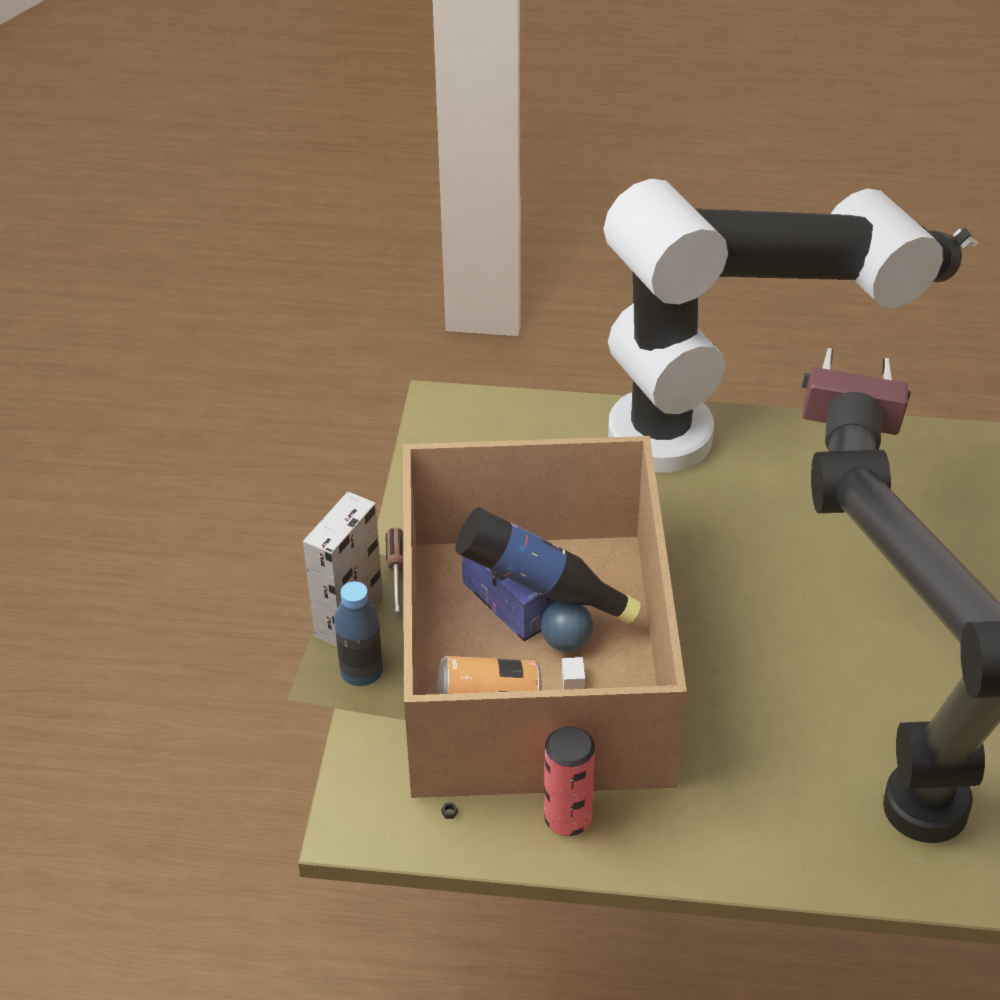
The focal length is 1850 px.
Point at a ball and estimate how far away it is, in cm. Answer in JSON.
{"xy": [567, 626], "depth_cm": 218.0}
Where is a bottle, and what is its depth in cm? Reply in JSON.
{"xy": [538, 565], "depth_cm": 213.6}
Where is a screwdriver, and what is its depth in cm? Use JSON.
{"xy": [395, 558], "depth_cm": 230.9}
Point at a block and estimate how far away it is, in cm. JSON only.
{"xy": [573, 673], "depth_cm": 217.1}
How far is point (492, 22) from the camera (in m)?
3.296
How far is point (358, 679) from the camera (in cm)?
218.3
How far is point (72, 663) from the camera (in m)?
3.192
